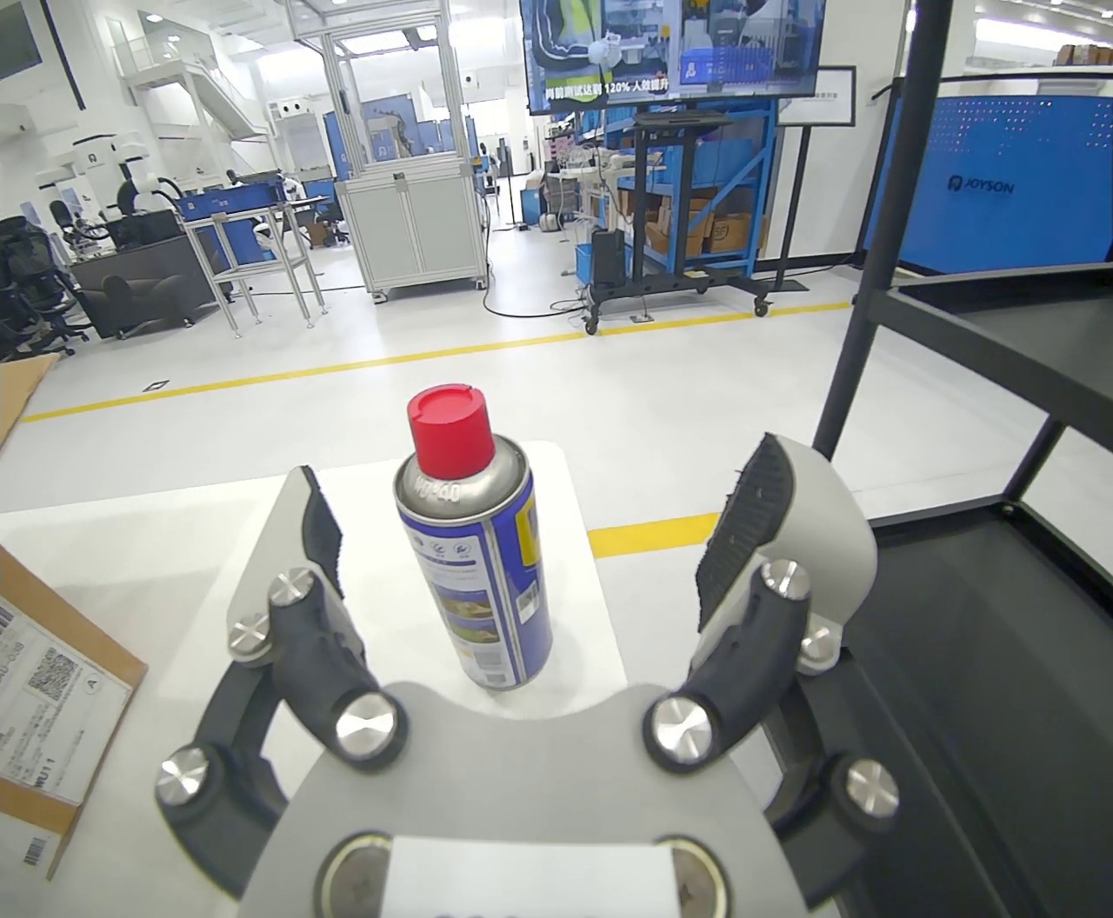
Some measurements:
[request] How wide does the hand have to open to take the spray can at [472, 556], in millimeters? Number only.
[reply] 57
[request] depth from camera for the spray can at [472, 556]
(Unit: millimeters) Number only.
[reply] 177
